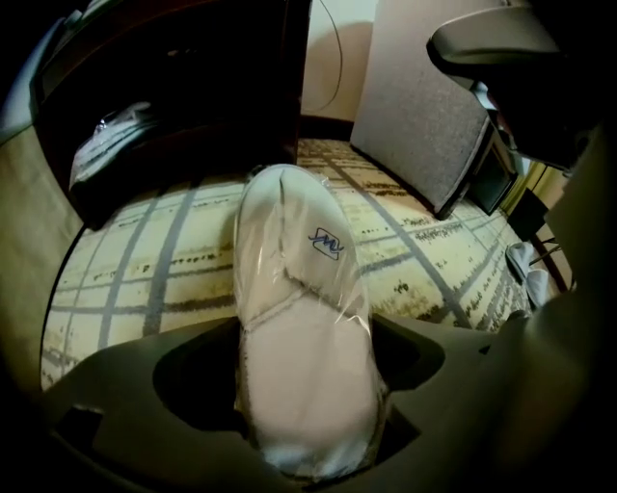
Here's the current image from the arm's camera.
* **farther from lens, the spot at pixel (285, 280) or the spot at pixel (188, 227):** the spot at pixel (188, 227)
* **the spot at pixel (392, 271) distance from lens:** 161 mm
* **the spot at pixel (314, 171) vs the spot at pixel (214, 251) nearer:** the spot at pixel (214, 251)
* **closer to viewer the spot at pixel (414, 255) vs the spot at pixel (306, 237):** the spot at pixel (306, 237)
